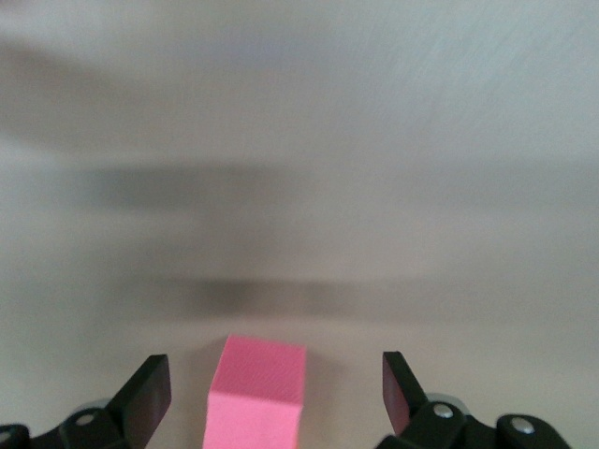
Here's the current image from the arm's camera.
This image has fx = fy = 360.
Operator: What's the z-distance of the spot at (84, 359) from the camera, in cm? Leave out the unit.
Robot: 28.7
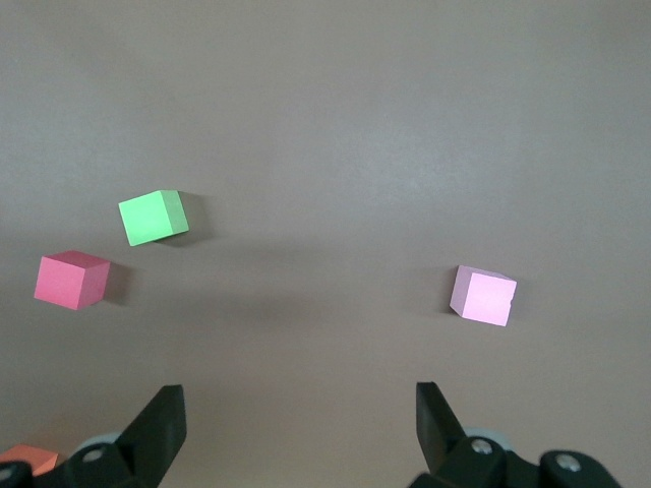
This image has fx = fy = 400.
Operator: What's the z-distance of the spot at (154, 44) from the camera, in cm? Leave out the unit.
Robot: 53.5
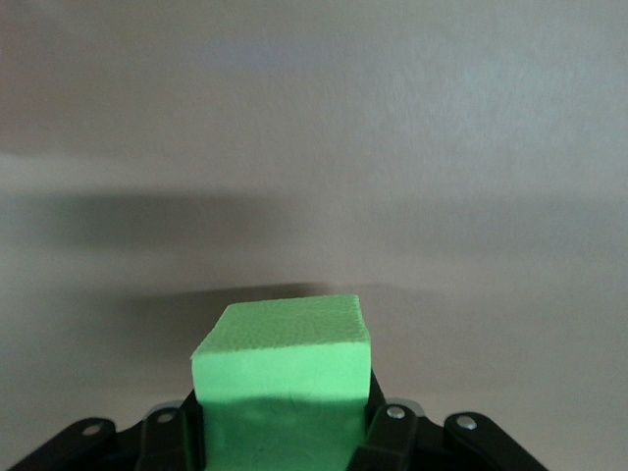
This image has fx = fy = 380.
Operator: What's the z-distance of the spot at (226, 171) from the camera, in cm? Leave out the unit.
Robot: 19.6
